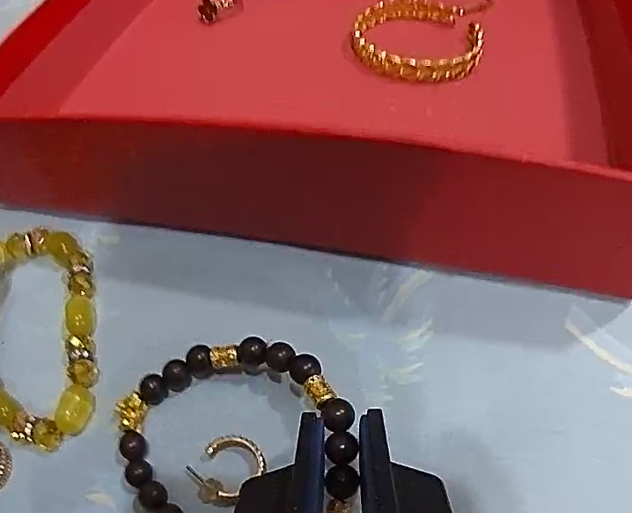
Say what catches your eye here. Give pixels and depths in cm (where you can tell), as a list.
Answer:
- yellow bead bracelet (77, 322)
- black bead bracelet (201, 375)
- red tray (341, 199): 14.3 cm

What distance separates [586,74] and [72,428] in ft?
0.785

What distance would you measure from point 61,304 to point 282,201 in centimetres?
8.3

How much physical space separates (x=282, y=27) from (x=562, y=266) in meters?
0.173

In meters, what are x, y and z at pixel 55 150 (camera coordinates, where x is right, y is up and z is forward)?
(-0.081, 0.034, 0.154)

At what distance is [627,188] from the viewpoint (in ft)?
0.364

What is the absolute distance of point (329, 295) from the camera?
15.9cm

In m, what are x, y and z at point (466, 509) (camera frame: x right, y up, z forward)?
(0.037, -0.062, 0.120)

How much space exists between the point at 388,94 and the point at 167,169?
3.87 inches

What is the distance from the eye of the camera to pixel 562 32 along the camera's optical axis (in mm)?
231

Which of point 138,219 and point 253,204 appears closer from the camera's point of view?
point 253,204

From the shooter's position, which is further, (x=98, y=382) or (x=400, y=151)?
(x=98, y=382)

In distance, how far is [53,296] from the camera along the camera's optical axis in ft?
0.553

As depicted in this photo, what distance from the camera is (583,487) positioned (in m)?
0.119

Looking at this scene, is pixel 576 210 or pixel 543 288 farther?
pixel 543 288

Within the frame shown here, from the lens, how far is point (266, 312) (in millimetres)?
158

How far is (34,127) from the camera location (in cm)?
14.6

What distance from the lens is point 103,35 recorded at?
24.1 centimetres
